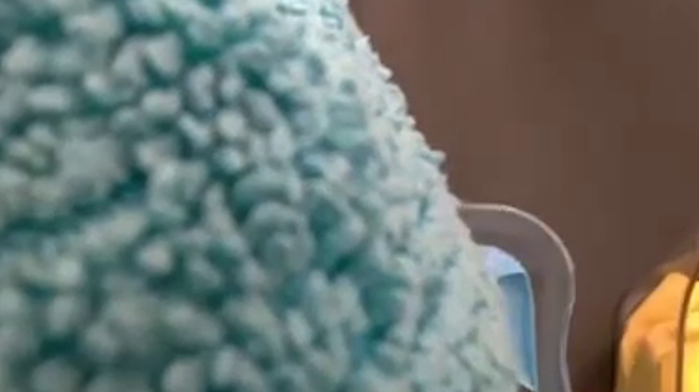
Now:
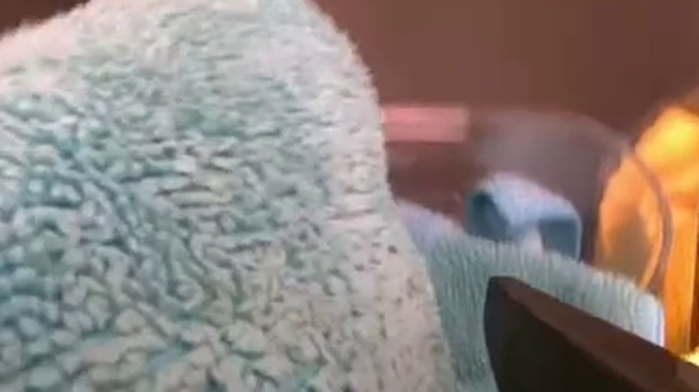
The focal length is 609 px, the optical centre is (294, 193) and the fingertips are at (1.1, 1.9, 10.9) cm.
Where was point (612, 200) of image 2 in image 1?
[631, 337]
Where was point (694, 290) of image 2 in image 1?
out of view
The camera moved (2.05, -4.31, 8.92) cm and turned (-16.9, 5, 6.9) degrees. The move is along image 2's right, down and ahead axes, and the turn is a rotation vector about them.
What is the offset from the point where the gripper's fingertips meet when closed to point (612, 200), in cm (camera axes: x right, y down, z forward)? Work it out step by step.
Match in image 1: (631, 337)
Lens distortion: small
Without the rotation = (631, 337) rotated by (16.9, -5, -6.9) degrees = (563, 117)
Shift in y = 117 − 200 = -83 px
Pixels from centre = 117 − 193 = -76 px
Depth = (focal length × move down − pixels from centre × move ahead) ÷ shift = (609 × (-4.31) − (-76) × 8.92) ÷ (-83) = (-2624.79 − (-677.92)) ÷ (-83) = -1946.87 ÷ (-83) = 23.5 cm
Right of the camera = (x − centre x) × depth ÷ focal length = (612 − 294) × 23.5 ÷ 609 = 12.3 cm
Down from the camera = (y − centre y) × depth ÷ focal length = (200 − 193) × 23.5 ÷ 609 = 0.3 cm
From the fingertips = (right, down, depth) − fingertips = (12.3, 0.3, 23.5) − (1.1, 1.9, 10.9) = (11.2, -1.6, 12.6) cm
Would closing now pinch that exact spot? no
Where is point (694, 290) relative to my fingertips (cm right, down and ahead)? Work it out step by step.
Match in image 1: out of view, so can't triangulate
Depth by eye ≈ 18.4 cm
Right of the camera = (x − centre x) × depth ÷ focal length = (694 − 294) × 18.4 ÷ 609 = 12.1 cm
Down from the camera = (y − centre y) × depth ÷ focal length = (290 − 193) × 18.4 ÷ 609 = 2.9 cm
From the fingertips = (right, down, depth) − fingertips = (12.1, 2.9, 18.4) − (1.1, 1.9, 10.9) = (11.0, 1.0, 7.5) cm
Would closing now pinch that exact spot? no
